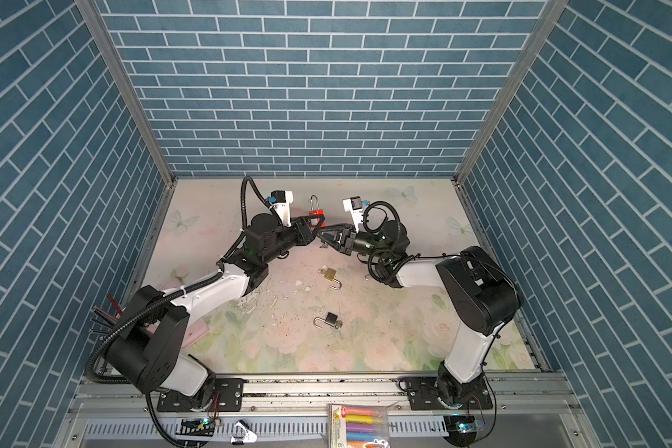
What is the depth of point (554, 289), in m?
0.810
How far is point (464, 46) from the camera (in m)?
0.884
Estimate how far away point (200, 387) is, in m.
0.639
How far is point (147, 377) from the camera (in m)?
0.426
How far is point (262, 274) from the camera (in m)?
0.661
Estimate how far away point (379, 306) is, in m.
0.904
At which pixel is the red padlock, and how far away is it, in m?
(318, 212), 0.794 m
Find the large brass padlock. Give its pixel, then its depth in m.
(330, 272), 0.961 m
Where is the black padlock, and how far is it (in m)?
(332, 319), 0.868 m
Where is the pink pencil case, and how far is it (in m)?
(200, 328), 0.829 m
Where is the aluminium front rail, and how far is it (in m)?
(553, 394), 0.772 m
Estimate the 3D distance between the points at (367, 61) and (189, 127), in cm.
63.6
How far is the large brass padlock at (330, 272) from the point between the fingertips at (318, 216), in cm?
23.6
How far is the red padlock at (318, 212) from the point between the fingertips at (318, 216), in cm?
2.5
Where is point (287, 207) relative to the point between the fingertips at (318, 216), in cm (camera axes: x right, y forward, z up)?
-7.9, -7.0, 2.6
